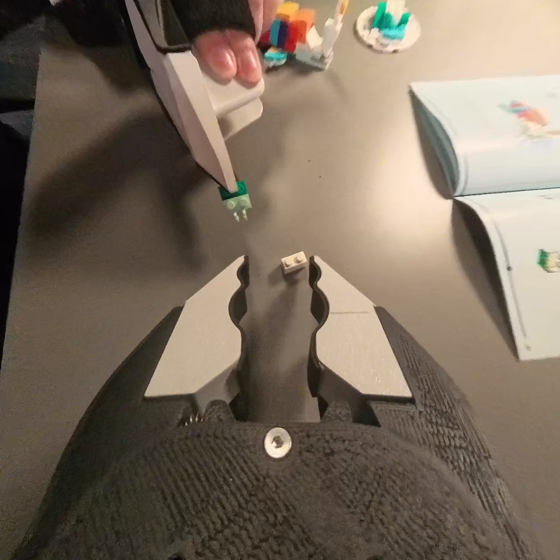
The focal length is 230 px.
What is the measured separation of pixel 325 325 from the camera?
0.280 feet

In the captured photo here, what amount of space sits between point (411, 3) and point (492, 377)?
0.38 meters

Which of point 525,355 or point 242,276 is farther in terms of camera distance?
point 525,355

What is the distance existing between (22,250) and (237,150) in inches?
6.70

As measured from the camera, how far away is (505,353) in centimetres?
15.0

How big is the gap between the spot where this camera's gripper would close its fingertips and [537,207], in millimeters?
188

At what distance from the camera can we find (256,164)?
0.622 feet

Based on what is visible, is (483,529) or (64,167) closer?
(483,529)

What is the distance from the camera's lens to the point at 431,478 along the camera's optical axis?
0.04 m

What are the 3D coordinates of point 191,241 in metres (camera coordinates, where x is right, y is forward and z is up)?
(-0.063, 0.168, 0.028)

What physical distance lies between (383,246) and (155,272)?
16.2cm

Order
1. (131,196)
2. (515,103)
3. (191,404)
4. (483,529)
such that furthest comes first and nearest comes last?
(515,103)
(131,196)
(191,404)
(483,529)

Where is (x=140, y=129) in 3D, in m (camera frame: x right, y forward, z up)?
(-0.117, 0.197, 0.127)

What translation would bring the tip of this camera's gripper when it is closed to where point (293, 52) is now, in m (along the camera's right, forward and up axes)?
(0.013, 0.067, 0.199)

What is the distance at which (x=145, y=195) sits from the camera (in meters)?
0.18

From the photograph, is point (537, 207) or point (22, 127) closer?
point (537, 207)

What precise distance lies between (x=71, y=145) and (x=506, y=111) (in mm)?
363

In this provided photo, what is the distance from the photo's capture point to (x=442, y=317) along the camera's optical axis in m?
0.16

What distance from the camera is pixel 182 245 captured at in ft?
0.55

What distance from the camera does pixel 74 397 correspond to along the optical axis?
0.451ft

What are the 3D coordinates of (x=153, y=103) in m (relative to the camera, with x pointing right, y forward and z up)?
(-0.111, 0.206, 0.154)

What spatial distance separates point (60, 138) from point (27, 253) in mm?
102

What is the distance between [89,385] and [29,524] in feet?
0.22

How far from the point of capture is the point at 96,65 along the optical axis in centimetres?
21.8

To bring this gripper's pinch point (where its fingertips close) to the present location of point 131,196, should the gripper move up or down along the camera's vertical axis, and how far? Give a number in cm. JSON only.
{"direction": "up", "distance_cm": 5.0}

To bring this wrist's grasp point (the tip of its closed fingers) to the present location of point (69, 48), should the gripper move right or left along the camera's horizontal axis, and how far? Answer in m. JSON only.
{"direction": "left", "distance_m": 0.201}

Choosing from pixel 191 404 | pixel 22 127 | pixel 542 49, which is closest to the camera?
pixel 191 404
